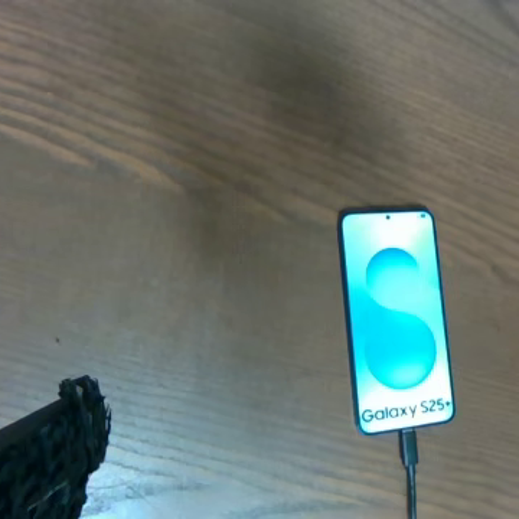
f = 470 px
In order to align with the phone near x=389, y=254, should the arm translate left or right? right
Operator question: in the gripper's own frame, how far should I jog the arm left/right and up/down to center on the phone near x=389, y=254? right: 4.5 centimeters and down: 7.5 centimeters
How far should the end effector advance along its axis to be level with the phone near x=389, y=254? 24.0 centimeters
